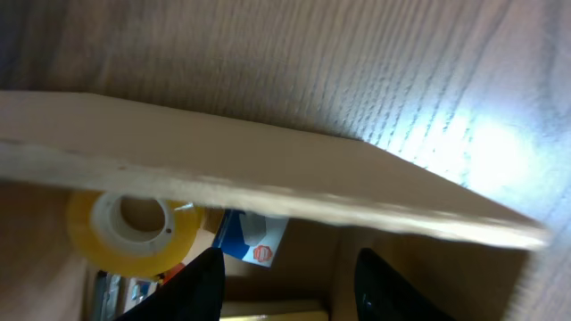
To reach the yellow tape roll at [128, 266], the hand has to go left.
The along-axis distance from the fingertips to the yellow tape roll at [128, 266] works out to 2.7 cm.
